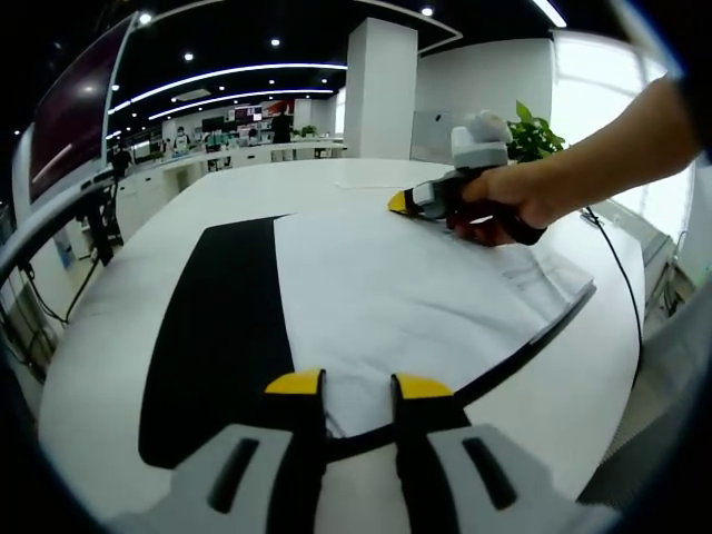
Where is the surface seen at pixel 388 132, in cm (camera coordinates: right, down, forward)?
(38.2, -168.3, 259.9)

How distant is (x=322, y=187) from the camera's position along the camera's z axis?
497 millimetres

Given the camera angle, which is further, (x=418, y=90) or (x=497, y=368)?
(x=418, y=90)

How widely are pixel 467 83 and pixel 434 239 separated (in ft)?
11.343

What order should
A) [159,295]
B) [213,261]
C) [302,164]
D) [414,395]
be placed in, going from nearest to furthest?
1. [414,395]
2. [159,295]
3. [213,261]
4. [302,164]

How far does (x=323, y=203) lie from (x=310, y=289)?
24.1 centimetres

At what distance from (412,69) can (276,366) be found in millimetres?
3378

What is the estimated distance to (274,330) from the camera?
0.150 metres

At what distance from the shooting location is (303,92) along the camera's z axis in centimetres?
529.5

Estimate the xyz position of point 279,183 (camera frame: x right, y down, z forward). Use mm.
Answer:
(-199, -211, 542)

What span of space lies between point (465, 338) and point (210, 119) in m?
5.986

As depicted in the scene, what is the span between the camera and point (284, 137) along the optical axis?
3824 mm

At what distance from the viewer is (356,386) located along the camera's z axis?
116mm

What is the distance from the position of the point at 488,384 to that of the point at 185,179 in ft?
10.808

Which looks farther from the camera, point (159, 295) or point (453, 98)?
point (453, 98)

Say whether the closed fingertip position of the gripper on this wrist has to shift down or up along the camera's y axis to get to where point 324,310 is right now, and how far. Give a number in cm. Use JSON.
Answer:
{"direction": "up", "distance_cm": 2.6}

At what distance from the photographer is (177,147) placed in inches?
145.44

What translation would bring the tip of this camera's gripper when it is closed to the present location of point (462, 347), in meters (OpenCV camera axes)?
(0.064, -0.006, 0.020)

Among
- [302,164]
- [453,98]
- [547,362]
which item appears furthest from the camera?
[453,98]

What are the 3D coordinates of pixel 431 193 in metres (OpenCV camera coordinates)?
(0.085, -0.086, 0.257)

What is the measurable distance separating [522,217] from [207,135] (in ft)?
19.373

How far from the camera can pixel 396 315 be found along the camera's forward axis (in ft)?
0.534

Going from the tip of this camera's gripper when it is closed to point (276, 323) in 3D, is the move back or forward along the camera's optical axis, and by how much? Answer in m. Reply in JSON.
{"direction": "forward", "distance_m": 0.040}

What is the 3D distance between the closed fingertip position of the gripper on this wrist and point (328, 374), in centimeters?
2.2

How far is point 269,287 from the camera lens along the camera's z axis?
189mm

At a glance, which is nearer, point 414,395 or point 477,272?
point 414,395

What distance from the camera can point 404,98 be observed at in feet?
7.836
